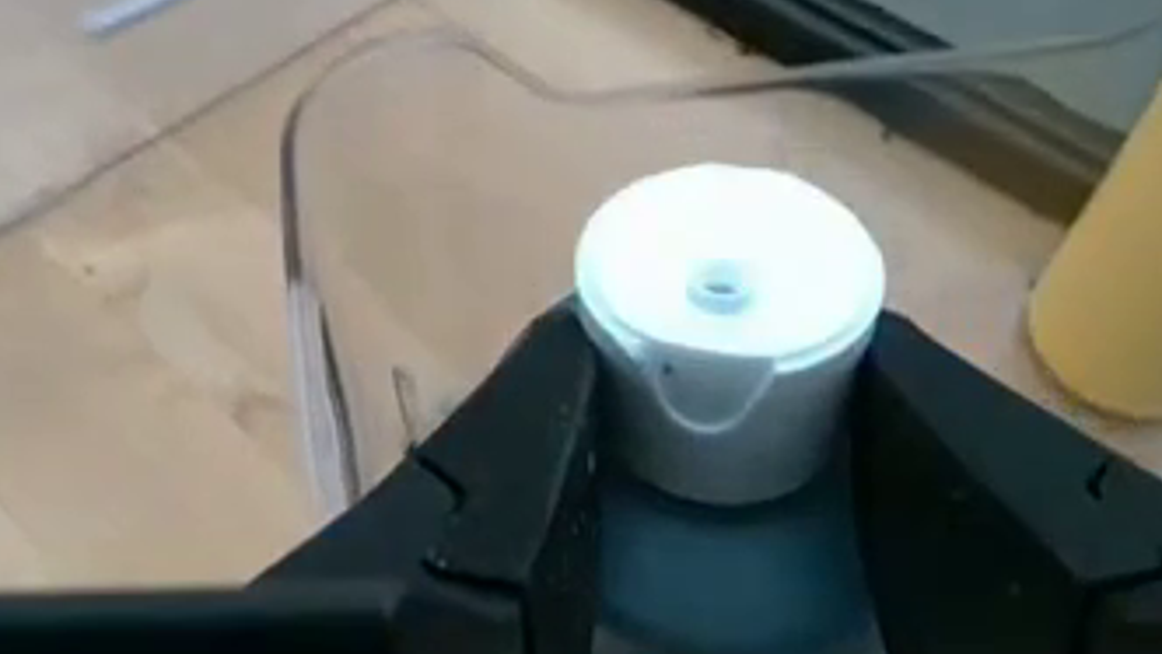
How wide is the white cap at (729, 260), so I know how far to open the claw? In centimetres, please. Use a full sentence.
The physical width of the white cap at (729, 260) comes out to 2.5 centimetres.
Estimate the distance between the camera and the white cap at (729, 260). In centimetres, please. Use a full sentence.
The white cap at (729, 260) appears at a camera distance of 10.0 centimetres.
